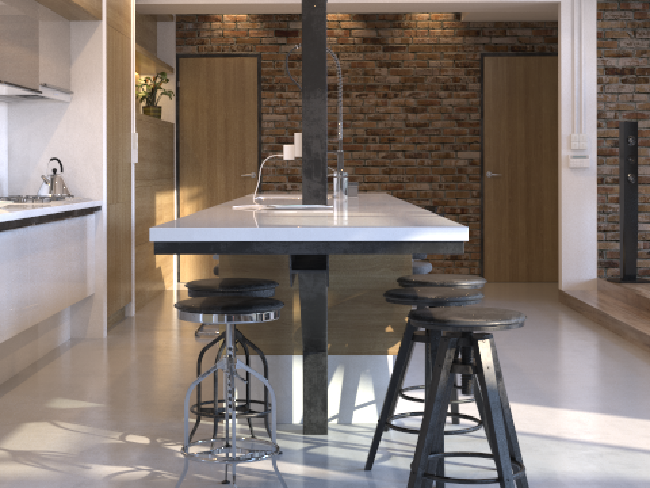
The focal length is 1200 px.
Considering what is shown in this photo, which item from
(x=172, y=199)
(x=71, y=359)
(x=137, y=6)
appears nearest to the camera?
(x=71, y=359)

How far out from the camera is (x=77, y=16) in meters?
7.24

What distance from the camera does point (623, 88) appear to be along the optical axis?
30.7 feet

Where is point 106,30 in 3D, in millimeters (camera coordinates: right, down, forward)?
(-1398, -1362, 7577)

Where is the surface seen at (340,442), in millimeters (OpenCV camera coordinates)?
(59, 764, 4704)

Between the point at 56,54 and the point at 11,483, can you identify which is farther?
the point at 56,54

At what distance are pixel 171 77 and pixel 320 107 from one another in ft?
21.2

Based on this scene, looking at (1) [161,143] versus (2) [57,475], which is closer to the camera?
(2) [57,475]

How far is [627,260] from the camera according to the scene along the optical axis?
9049 millimetres

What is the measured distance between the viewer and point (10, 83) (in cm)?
594

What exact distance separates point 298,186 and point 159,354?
4.48m

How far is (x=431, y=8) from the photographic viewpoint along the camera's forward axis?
971cm

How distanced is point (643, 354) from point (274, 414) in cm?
358

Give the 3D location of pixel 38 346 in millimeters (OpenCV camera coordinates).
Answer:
(-1599, 568, 6719)

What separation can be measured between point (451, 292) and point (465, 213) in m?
7.07

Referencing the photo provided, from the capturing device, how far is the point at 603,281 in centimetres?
926

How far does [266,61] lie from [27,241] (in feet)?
18.4

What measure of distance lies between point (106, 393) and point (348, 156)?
580 cm

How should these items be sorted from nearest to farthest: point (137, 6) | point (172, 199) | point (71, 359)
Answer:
1. point (71, 359)
2. point (137, 6)
3. point (172, 199)

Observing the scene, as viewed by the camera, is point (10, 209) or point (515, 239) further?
point (515, 239)

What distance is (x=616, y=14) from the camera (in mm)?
9332

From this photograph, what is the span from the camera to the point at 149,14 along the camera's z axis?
10.4 metres

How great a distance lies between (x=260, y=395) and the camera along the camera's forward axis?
503cm
